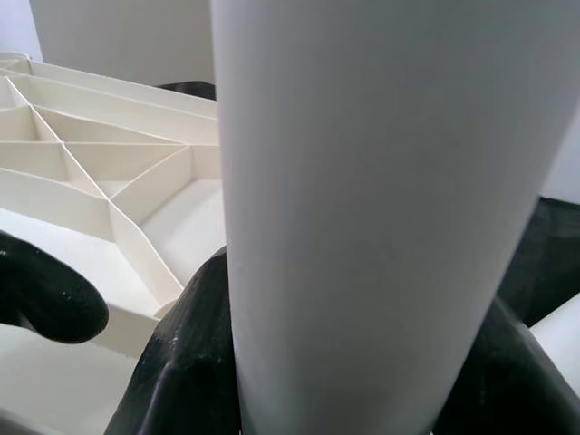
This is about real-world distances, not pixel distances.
range point (x=99, y=312) to point (x=353, y=82): 12.4 cm
point (x=99, y=312) range from camera: 12.9 cm
distance point (x=306, y=136) to point (x=33, y=293): 11.5 cm
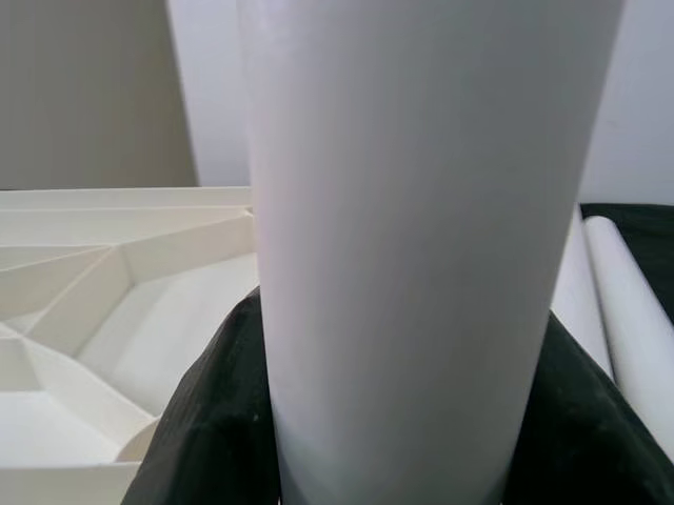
range point (x=364, y=417) to point (x=312, y=350): 1.1 cm
point (x=221, y=392) range from camera: 5.9 cm
distance point (x=291, y=358) to point (x=221, y=392): 1.2 cm
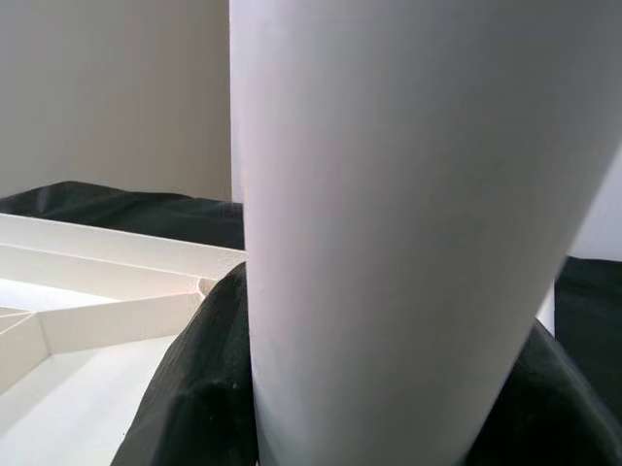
range point (x=36, y=335) to point (x=524, y=239): 28.6 cm
point (x=30, y=439) range from camera: 19.2 cm
distance point (x=400, y=129) to point (x=396, y=269): 1.8 cm
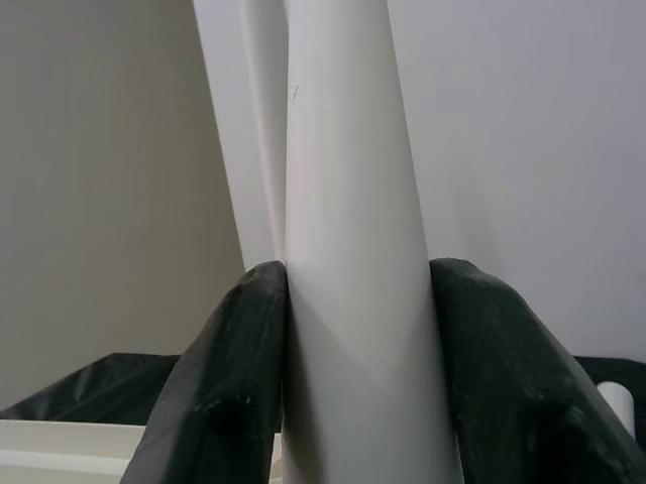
range point (x=260, y=332) to point (x=466, y=453): 4.1 cm
point (x=413, y=213) range from camera: 8.7 cm
distance point (x=397, y=375) to point (x=370, y=379): 0.5 cm
